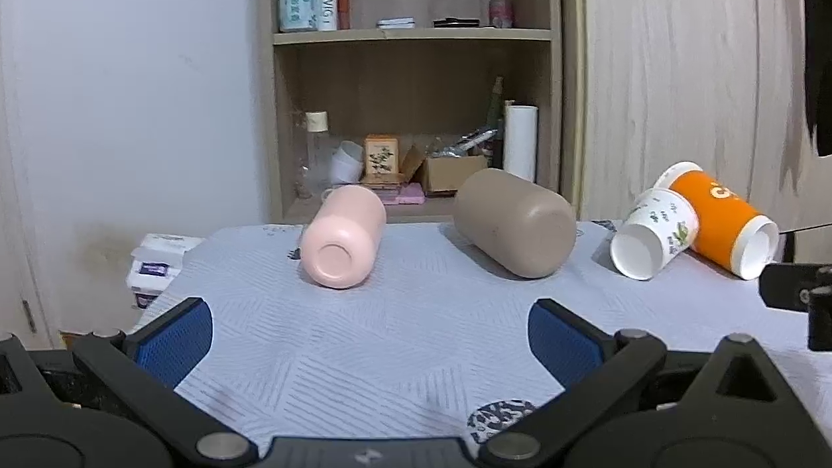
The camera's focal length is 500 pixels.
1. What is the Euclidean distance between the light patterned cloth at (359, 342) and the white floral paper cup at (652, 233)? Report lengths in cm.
25.7cm
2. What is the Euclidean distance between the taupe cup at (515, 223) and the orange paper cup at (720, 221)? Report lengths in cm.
21.2cm
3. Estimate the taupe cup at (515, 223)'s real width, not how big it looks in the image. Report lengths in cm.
7.4cm
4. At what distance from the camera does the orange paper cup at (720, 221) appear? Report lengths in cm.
37.5cm
